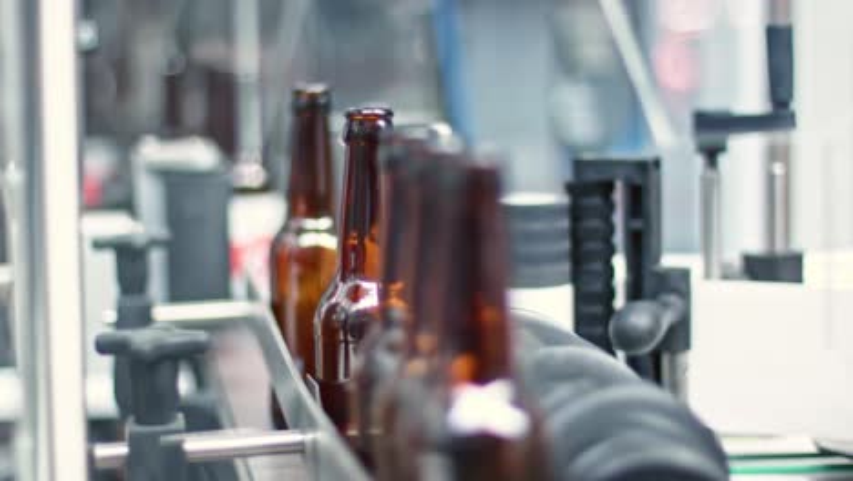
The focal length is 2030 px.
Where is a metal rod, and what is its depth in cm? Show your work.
Location: (212, 447)
Endpoints: (92, 456), (307, 440)
Size in the image = √((307 − 92)² + (456 − 440)²) = 216 px
Real size ≈ 12.2 cm
Distance = focal length × real size / size in the image = 2030 × 12.2 / 216 = 114.7 cm
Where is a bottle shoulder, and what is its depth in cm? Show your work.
Location: (307, 234)
Endpoints: (274, 237), (334, 232)
Size in the image = √((334 − 274)² + (237 − 232)²) = 60 px
Real size ≈ 4.5 cm
Distance = focal length × real size / size in the image = 2030 × 4.5 / 60 = 152.2 cm
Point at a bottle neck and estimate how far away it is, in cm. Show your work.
Location: (478, 292)
Endpoints: (474, 381), (487, 175)
Size in the image = √((487 − 474)² + (381 − 175)²) = 206 px
Real size ≈ 8.8 cm
Distance = focal length × real size / size in the image = 2030 × 8.8 / 206 = 86.7 cm
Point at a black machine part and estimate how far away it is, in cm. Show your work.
Location: (154, 367)
Endpoints: (152, 327), (157, 425)
Size in the image = √((157 − 152)² + (425 − 327)²) = 98 px
Real size ≈ 5.7 cm
Distance = focal length × real size / size in the image = 2030 × 5.7 / 98 = 118.1 cm
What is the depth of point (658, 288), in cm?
129.7
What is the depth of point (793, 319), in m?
1.365
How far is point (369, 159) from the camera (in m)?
1.176
